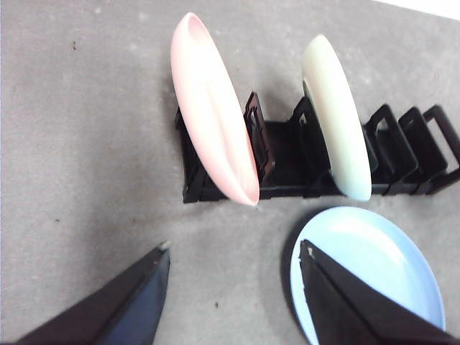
[INFO] wrist-cam fingertip alignment to the pink plate seen at (205, 93): Left: 2.7 centimetres and up: 3.8 centimetres.
[INFO] axial distance tip to the blue plate seen at (360, 238): 26.5 centimetres.
[INFO] the long black plastic dish rack seen at (407, 163) along-axis offset from the jaw tips: 31.0 centimetres.
[INFO] side offset from the jaws to the blue plate seen at (360, 238): Right: 16.2 centimetres.
[INFO] the long black plastic dish rack seen at (407, 163) horizontal side vs hand: Right.
[INFO] the pink plate seen at (205, 93) z-depth: 27.6 centimetres.
